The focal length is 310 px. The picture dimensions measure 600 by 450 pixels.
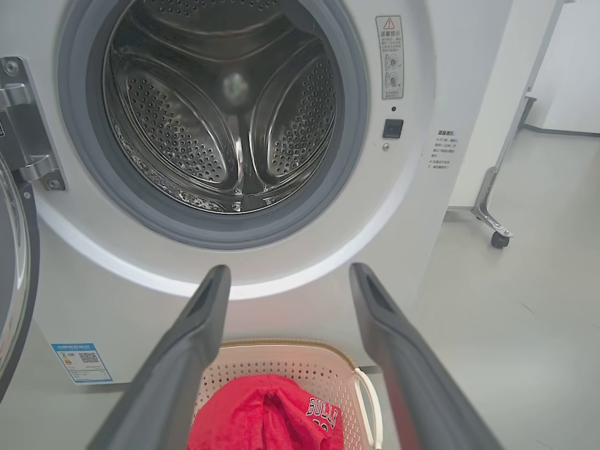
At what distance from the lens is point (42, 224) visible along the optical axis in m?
0.358

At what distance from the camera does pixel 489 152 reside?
44.00 inches

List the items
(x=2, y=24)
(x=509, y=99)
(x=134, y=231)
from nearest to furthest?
(x=2, y=24)
(x=134, y=231)
(x=509, y=99)

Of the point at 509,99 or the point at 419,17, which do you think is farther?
the point at 509,99

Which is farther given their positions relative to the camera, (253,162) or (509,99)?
(509,99)

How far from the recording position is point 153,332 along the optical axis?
451mm

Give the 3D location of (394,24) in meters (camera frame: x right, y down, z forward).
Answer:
(0.097, -0.207, 0.325)

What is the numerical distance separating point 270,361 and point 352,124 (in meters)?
0.370

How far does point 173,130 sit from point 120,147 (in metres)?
0.074

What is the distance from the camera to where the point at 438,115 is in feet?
1.194

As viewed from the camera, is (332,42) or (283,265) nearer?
(332,42)

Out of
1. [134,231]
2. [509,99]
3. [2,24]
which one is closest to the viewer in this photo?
[2,24]

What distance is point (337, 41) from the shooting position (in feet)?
1.059

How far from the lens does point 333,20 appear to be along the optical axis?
314 millimetres

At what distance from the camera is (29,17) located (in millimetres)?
273

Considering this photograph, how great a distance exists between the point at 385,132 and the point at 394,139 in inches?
0.54

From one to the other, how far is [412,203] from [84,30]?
41.8 centimetres

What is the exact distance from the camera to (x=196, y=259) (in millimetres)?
429

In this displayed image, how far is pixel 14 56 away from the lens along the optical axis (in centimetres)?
28.5

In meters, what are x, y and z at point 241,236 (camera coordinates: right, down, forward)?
(-0.083, 0.017, 0.429)

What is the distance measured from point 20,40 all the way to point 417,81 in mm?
410

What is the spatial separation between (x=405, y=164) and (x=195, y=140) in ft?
0.934

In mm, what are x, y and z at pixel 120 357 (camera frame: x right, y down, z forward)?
(-299, 222, 479)
